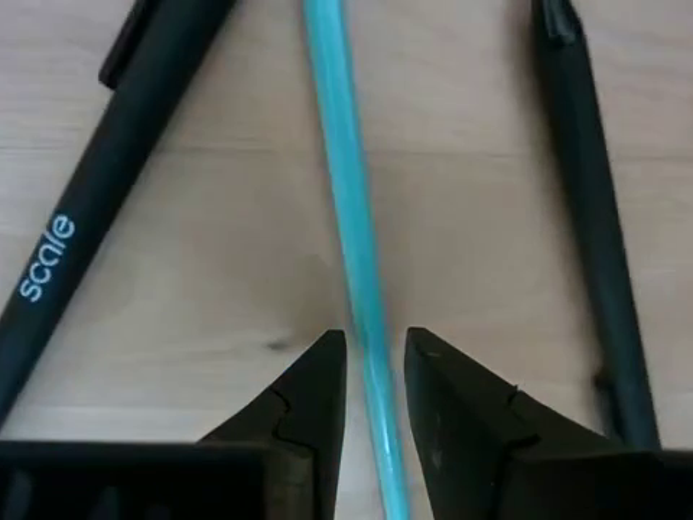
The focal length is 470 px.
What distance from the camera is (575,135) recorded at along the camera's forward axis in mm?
101

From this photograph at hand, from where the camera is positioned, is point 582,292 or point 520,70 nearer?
point 520,70

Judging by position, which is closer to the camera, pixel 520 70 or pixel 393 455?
pixel 520 70

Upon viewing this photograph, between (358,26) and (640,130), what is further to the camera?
(640,130)

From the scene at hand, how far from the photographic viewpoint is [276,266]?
104mm

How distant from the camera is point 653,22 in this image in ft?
0.338

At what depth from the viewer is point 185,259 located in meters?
0.099

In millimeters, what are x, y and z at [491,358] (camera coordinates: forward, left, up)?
(127, -39, -26)

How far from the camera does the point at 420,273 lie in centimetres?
11.3

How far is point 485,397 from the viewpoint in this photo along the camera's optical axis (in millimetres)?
69

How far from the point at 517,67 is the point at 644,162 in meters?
0.042

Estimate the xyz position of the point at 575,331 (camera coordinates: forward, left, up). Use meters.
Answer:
(0.129, -0.062, -0.019)

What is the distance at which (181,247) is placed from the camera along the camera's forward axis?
0.322 ft

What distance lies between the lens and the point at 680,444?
0.156 metres

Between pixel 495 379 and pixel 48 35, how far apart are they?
0.097 meters

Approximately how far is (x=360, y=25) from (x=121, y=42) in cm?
4.4

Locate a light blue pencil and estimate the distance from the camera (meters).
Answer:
[347,217], 0.100 meters

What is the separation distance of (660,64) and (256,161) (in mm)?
92
